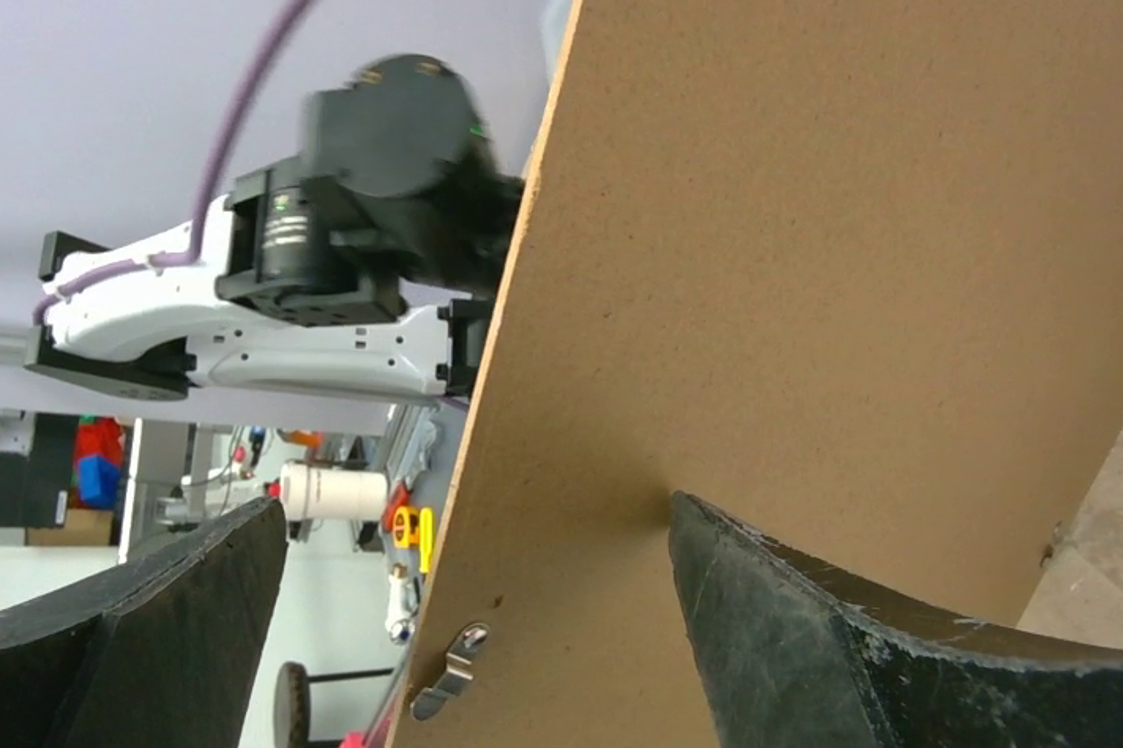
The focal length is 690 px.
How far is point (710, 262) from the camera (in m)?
0.138
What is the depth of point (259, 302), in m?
0.329
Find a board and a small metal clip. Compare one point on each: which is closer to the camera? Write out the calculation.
Board: at (816, 332), depth ≈ 16.1 cm
Small metal clip: at (453, 679), depth ≈ 13.5 cm
Depths: 13.5 < 16.1
Closer to the camera: small metal clip
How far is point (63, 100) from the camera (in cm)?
62.5
